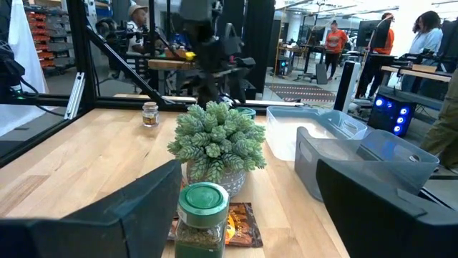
[request] Tell me whether the jaws would still fall short of the jar at column 202, row 208 once pushed 3cm along their axis. Return JSON.
[reply] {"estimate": true}
[request] sideways offset the jar at column 202, row 208 vs gripper
(in cm) Return JSON. Positive means right.
[reply] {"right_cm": -3.3}
[request] For the jar at column 202, row 208, give the up-or-down offset from the gripper's boresight in the wrist image. (in cm) Return JSON. Use signs: + is down.
[reply] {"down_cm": 7.1}
